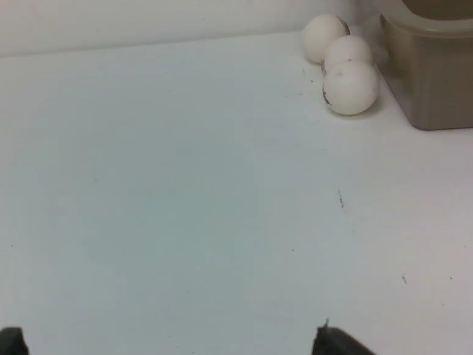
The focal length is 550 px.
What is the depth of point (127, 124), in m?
0.439
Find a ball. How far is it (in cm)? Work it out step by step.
Pixel: (350, 85)
Endpoints: (323, 87), (378, 87)
Apparent size = 378 - 323 = 55 px
True size ~ 3.9 cm
Depth = focal length * true size / apparent size = 550 * 3.9 / 55 = 39.0 cm
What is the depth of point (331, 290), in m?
0.292
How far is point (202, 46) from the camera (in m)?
0.534
